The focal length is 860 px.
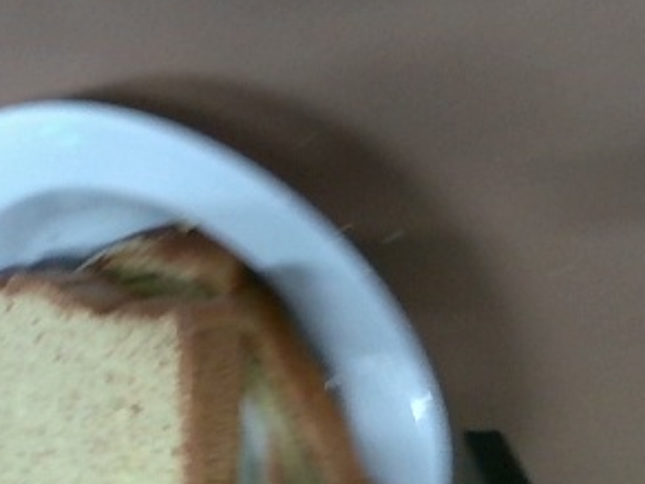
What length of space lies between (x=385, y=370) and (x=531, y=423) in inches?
2.44

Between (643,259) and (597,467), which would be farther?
(597,467)

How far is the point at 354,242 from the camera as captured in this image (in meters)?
0.28

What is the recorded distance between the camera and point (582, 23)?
8.68 inches

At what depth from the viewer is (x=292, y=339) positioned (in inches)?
10.49

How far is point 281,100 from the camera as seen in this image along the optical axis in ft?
0.86

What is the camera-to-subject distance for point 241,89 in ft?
0.86

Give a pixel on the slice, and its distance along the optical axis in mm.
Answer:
(85, 465), 263 mm

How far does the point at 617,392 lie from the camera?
0.892 ft

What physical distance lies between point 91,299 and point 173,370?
4.3 centimetres

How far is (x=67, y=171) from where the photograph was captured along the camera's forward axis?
26.1cm

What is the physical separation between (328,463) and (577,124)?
0.12 metres

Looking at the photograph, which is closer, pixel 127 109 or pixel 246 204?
pixel 246 204

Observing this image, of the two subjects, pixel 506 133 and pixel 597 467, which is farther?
pixel 597 467

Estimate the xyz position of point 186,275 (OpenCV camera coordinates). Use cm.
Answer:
(-4.2, 1.0, 26.6)

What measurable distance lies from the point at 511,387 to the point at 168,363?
0.12 m

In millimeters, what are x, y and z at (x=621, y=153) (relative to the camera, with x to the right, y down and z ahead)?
(81, -24, 235)

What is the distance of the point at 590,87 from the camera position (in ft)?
0.75
